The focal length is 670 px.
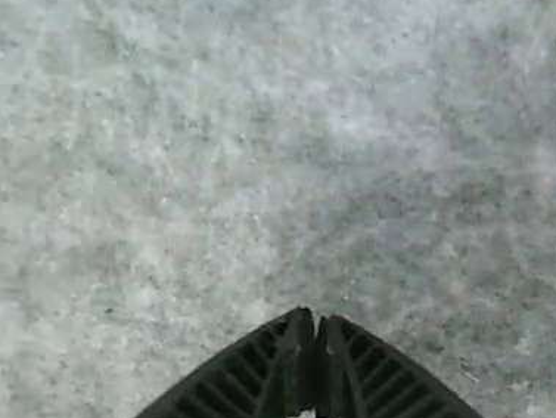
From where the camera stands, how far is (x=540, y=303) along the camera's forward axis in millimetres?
132

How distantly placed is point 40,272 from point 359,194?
6.4cm

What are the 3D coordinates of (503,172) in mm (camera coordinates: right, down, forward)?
(45, -7, 131)

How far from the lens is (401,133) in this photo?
5.16 inches

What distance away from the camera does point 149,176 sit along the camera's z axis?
0.135m

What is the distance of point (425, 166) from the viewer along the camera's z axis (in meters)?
0.131

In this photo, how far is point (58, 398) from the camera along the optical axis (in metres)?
0.138

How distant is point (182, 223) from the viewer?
0.135 metres

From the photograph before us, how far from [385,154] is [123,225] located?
2.11 inches

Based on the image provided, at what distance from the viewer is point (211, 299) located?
0.136 m

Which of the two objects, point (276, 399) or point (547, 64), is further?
point (547, 64)

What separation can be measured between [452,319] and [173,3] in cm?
8.3

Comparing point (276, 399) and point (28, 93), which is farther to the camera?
point (28, 93)

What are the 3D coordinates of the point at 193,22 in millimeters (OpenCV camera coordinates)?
(-16, -36, 132)

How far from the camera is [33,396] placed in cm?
13.9

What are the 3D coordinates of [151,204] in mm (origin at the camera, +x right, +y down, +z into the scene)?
(-25, -1, 135)

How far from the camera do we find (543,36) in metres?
0.128

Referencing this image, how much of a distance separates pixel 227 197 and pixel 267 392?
0.045m

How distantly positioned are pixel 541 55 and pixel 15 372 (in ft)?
0.398

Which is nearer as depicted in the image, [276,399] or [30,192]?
[276,399]

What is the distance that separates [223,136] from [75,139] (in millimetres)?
28
